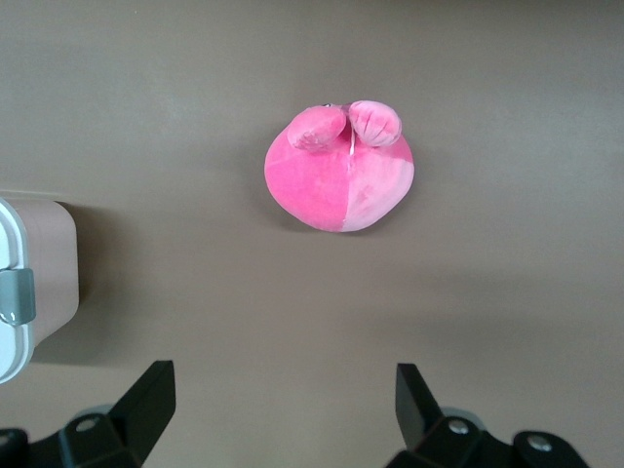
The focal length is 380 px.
<question>If the grey clip at (x=18, y=311) is the target, which direction of camera turn would correct the aim, right or left?</question>
<answer>left</answer>
<question>If this photo were flipped top to bottom, would the toy at (x=338, y=166) appear to the right or left of the grey clip at (x=18, y=311)?</question>
<answer>right</answer>
<question>The white lid at (x=16, y=336) lands on which side, right or left, if the image is flipped side-to-side?</question>
<answer>right</answer>
<question>If the gripper sweeps from the far left of the camera view to the far right, does it pass the white lid at (x=16, y=336) before or after passing its current position?</question>
<answer>before</answer>
